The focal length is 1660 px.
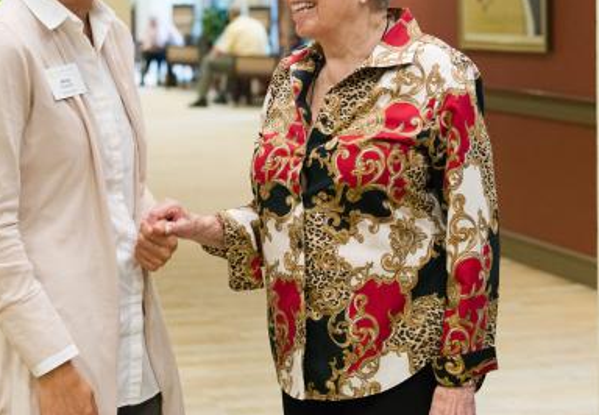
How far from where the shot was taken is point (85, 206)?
243 cm

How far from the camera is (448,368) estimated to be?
2622mm

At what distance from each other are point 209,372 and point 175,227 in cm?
452

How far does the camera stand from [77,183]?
7.94 feet

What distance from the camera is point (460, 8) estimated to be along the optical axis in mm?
10728

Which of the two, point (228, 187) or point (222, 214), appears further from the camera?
point (228, 187)

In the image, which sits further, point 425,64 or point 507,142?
point 507,142

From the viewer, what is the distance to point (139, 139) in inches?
102

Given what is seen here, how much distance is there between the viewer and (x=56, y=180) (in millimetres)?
2400

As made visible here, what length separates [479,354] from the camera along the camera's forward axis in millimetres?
2633

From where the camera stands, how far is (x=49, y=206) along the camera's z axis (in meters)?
2.41

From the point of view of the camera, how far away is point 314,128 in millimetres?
2678

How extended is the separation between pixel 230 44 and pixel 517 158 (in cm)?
1116

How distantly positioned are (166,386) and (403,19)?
72 cm

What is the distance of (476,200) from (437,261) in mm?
120

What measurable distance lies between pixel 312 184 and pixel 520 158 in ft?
24.3

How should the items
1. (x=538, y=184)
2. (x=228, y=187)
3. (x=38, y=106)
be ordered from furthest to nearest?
1. (x=228, y=187)
2. (x=538, y=184)
3. (x=38, y=106)

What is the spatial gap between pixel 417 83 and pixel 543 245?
7115 mm

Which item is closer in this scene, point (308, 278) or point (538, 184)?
point (308, 278)

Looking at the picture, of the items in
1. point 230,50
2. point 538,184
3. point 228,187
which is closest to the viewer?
point 538,184

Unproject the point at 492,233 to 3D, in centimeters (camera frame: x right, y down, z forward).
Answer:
(30, 4, 264)

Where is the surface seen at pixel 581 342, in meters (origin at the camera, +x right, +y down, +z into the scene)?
(1.27, 0.61, 7.56)

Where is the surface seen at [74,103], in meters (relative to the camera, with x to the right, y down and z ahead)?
(-0.33, -0.15, 2.43)
